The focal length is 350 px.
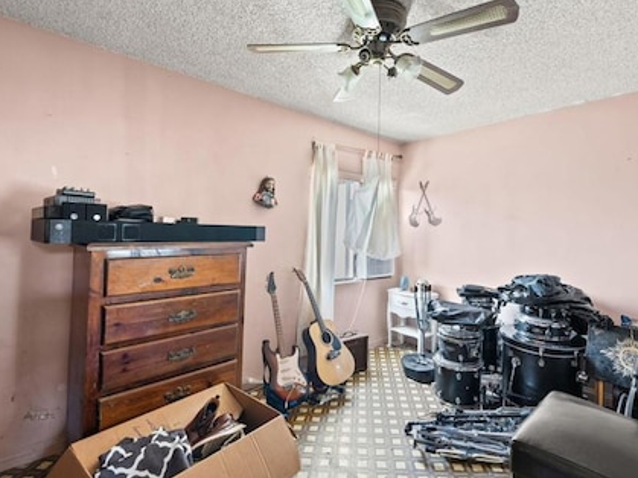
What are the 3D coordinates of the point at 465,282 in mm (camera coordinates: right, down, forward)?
(1532, 442, 3418)

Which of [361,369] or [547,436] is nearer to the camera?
[547,436]

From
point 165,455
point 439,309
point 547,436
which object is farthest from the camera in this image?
point 439,309

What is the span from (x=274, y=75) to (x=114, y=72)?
3.11 feet

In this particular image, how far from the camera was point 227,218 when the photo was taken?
108 inches

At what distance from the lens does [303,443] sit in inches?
83.6

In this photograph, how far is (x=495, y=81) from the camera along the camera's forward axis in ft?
7.31

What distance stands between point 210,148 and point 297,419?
201 centimetres

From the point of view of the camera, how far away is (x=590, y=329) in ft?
6.86

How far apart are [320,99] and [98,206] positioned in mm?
1761

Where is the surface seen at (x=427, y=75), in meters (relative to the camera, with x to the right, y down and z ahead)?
(0.55, -0.82, 1.66)

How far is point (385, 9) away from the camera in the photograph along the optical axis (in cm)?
149

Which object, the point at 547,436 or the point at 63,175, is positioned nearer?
the point at 547,436

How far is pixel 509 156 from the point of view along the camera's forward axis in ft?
9.91

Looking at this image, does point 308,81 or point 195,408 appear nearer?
point 195,408

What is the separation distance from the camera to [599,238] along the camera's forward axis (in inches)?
97.5

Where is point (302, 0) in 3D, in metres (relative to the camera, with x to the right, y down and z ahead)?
(-0.06, -1.09, 1.56)

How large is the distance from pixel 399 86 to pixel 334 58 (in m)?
0.59

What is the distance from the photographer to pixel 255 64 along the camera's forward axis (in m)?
2.24

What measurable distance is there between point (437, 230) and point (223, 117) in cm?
239

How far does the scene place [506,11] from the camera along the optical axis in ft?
3.57

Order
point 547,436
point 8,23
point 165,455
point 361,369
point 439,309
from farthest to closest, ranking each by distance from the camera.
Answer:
point 361,369, point 439,309, point 8,23, point 165,455, point 547,436

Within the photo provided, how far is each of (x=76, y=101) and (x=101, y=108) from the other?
115 millimetres
